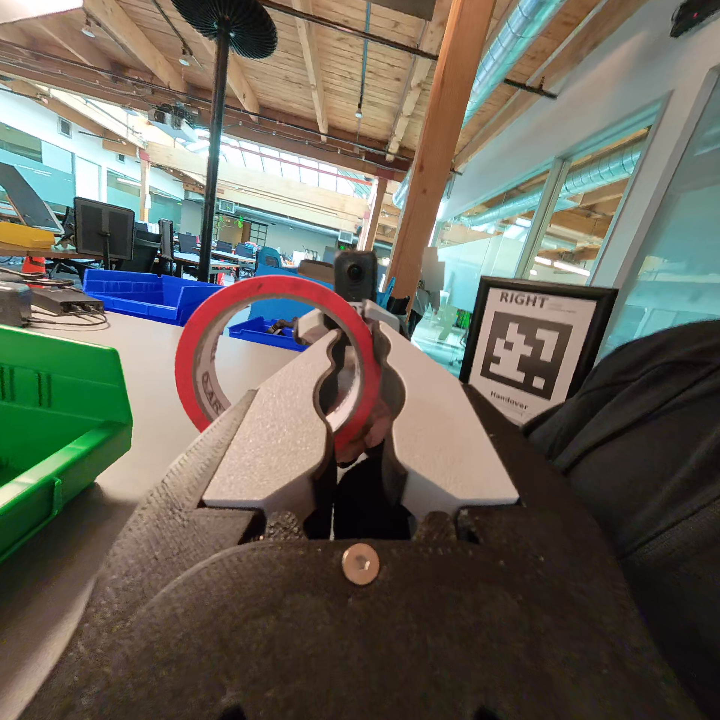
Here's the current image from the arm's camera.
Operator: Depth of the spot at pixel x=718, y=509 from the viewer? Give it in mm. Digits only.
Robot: 176
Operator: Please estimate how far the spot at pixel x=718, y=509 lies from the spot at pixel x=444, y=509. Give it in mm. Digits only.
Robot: 230
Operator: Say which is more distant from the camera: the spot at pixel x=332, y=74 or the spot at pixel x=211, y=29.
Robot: spot at pixel x=332, y=74
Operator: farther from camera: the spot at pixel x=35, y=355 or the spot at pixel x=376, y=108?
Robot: spot at pixel x=376, y=108
